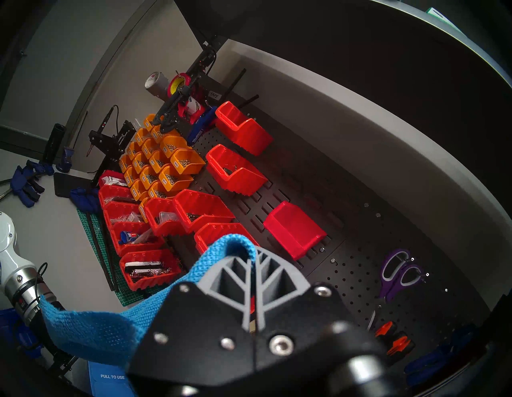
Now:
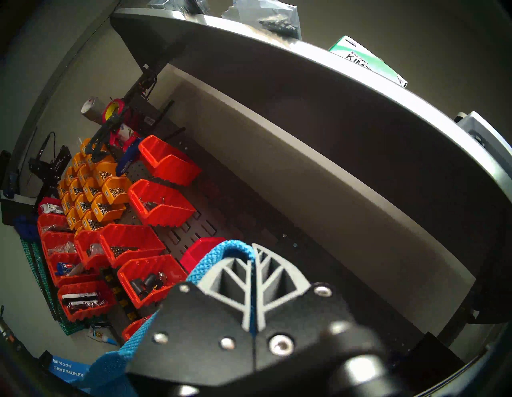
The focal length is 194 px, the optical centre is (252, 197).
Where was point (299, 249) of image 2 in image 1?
[382, 220]
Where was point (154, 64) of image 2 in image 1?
[213, 42]
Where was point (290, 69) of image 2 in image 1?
[392, 26]
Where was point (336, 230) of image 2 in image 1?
[414, 204]
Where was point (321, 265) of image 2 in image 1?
[405, 236]
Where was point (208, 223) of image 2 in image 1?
[280, 192]
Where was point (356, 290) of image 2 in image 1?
[439, 262]
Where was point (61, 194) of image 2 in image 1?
[124, 168]
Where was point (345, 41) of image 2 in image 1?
[433, 11]
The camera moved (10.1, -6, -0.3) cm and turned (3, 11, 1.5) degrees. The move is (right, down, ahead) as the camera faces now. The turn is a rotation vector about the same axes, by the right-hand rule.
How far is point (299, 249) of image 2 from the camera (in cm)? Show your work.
Same point in image 1: (382, 220)
Lens distortion: too large to triangulate
Estimated depth ≈ 47.4 cm
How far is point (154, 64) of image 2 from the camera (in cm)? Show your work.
Same point in image 1: (213, 42)
Lens distortion: too large to triangulate
Estimated depth ≈ 79.1 cm
